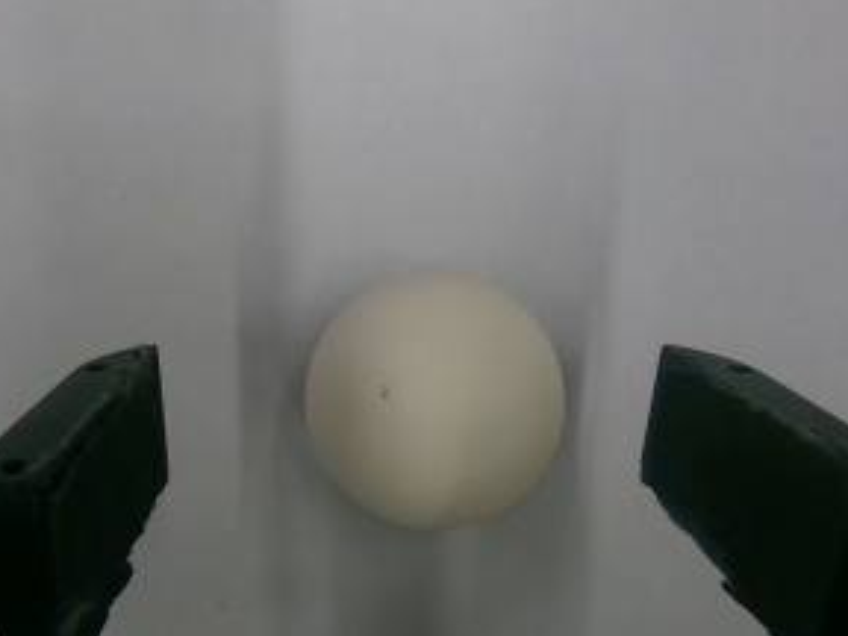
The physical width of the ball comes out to 1.5in.
